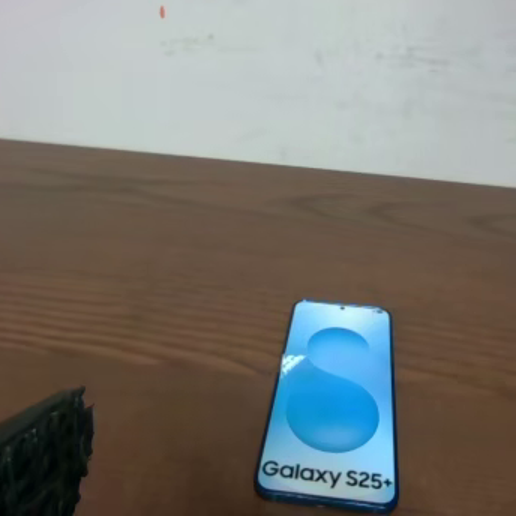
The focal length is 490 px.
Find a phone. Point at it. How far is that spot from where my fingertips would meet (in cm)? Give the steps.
Where the fingertips would meet: pixel (312, 419), depth ≈ 9.5 cm
Phone: pixel (329, 449), depth ≈ 26.7 cm
Forward = object depth − fingertip depth = 26.7 − 9.5 = 17.2 cm
Right of the fingertips ≈ 0.7 cm
Down from the fingertips ≈ 7.7 cm
Total distance = √(forward² + right² + down²) = √(17.2² + 0.7² + 7.7²) = 18.9 cm
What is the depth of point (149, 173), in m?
0.572
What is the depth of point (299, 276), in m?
0.417
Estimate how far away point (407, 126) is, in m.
0.589
